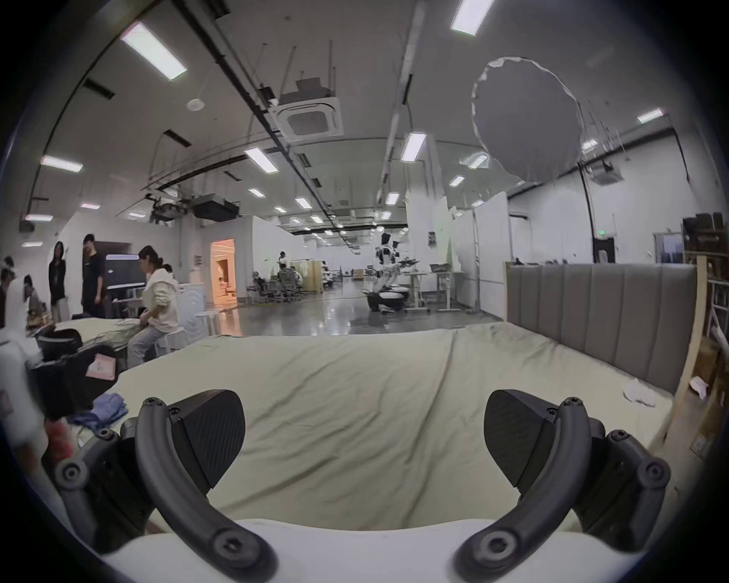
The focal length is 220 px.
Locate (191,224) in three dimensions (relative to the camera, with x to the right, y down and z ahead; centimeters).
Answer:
(-626.9, -244.5, 598.7)

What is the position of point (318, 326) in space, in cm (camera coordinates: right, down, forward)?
(-76.5, 58.0, 355.2)

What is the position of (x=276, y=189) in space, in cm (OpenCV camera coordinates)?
(-377.4, -441.7, 820.8)

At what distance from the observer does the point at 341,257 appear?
27.182 ft

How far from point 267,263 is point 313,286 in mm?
1966

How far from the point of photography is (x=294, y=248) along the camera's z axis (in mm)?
8215

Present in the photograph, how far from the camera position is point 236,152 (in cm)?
522.7

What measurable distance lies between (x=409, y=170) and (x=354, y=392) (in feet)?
22.736

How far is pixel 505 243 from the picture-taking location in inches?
96.34

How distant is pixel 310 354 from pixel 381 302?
331.4 cm

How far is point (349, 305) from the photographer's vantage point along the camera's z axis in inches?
216.00

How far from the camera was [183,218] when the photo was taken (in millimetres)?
5787

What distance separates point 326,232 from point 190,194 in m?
5.477

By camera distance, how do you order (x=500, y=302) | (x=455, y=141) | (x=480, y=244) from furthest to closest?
(x=455, y=141), (x=480, y=244), (x=500, y=302)

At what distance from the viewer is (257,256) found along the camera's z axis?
6.991 m

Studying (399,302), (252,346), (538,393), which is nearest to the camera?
(538,393)

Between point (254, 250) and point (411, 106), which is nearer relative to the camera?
point (411, 106)

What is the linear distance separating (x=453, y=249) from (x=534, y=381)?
357.1 centimetres

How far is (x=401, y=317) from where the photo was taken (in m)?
3.703

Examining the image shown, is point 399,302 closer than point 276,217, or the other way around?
point 399,302

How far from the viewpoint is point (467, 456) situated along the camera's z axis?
29.9cm

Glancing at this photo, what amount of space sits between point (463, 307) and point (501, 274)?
4.482 feet

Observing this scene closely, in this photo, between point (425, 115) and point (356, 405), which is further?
point (425, 115)
